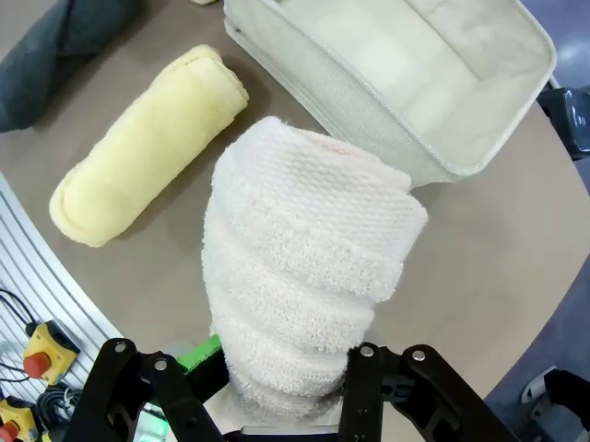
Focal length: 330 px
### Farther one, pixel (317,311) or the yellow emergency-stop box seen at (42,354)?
The yellow emergency-stop box seen at (42,354).

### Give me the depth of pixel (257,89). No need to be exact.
33cm.

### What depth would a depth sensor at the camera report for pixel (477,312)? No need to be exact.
37cm.

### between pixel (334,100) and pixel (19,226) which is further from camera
Pixel (19,226).

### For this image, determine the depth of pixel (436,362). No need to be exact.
10cm.

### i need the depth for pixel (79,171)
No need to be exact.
26cm.

